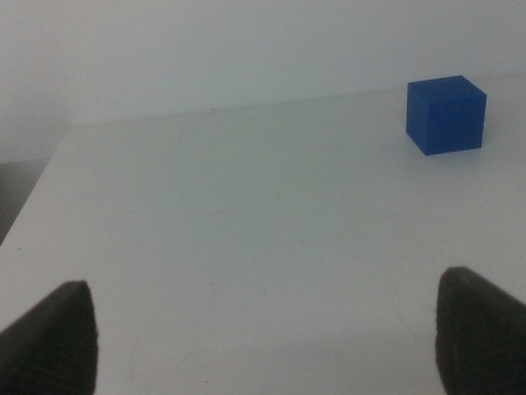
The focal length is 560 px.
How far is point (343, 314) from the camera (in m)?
0.351
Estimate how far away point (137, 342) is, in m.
0.352
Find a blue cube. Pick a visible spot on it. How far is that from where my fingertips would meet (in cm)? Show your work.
Where the fingertips would meet: pixel (276, 309), depth ≈ 11.9 cm
Blue cube: pixel (447, 102), depth ≈ 48.1 cm
Ahead = object depth - fingertip depth = 48.1 - 11.9 = 36.2 cm
Right of the fingertips ≈ 15.7 cm
Down from the fingertips ≈ -9.0 cm
Straight-line distance = √(ahead² + right² + down²) = √(36.2² + 15.7² + (-9.0)²) = 40.5 cm
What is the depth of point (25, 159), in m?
0.680
